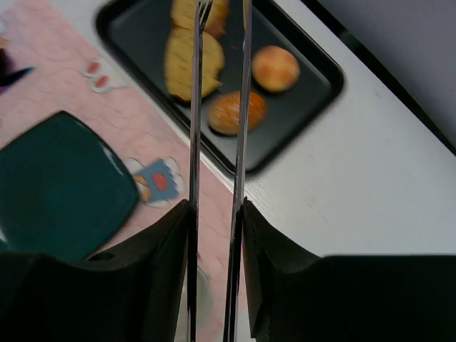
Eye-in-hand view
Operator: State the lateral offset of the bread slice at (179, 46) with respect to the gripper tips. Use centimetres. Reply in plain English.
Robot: I need to move sideways to line up with the bread slice at (179, 46), and the move is 6.6 centimetres to the left.
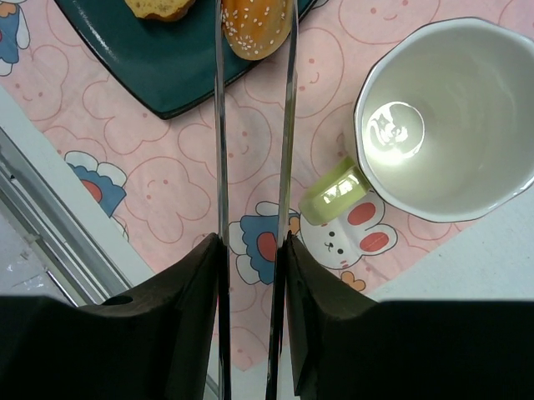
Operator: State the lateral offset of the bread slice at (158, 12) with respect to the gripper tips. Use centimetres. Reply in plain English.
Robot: I need to move sideways to line up with the bread slice at (158, 12), and the move is 6.8 centimetres to the left.
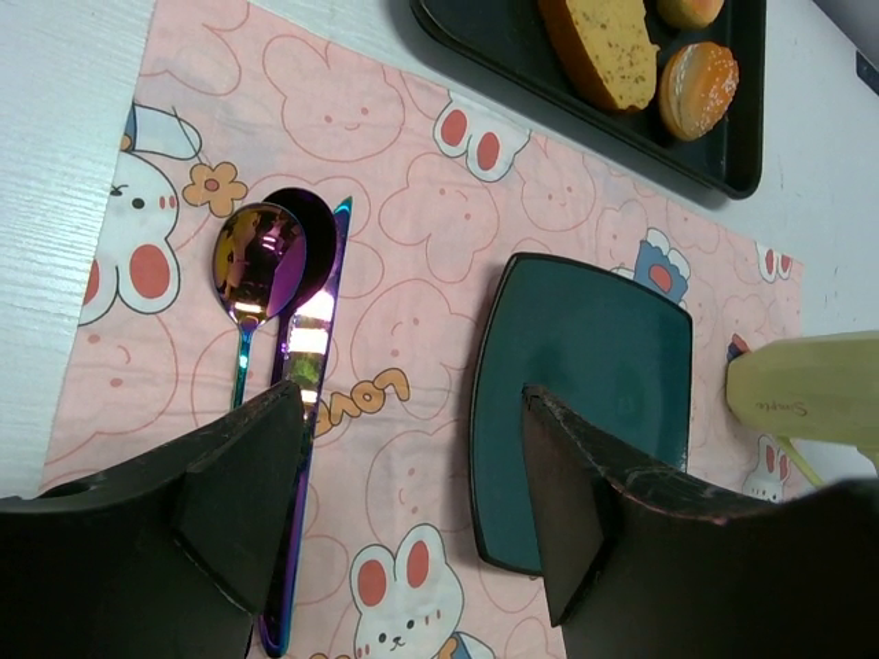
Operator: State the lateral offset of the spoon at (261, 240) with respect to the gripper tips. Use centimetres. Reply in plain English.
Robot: I need to move sideways to line up with the spoon at (261, 240), and the move is 6.3 centimetres to the left.
